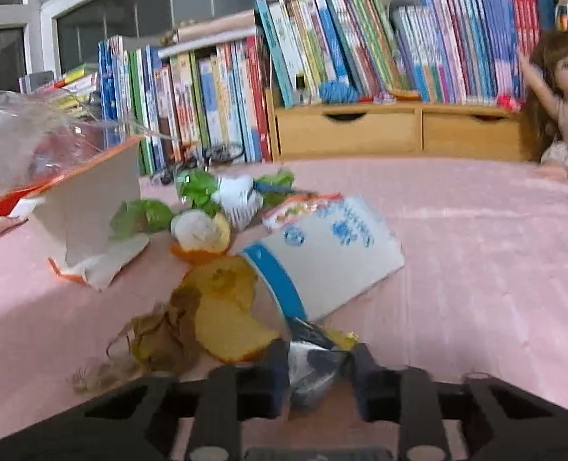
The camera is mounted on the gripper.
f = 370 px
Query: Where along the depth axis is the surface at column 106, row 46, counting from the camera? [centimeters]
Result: 62.0
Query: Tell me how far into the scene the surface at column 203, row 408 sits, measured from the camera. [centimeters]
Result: 7.0
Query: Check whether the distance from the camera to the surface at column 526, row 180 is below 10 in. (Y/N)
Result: N
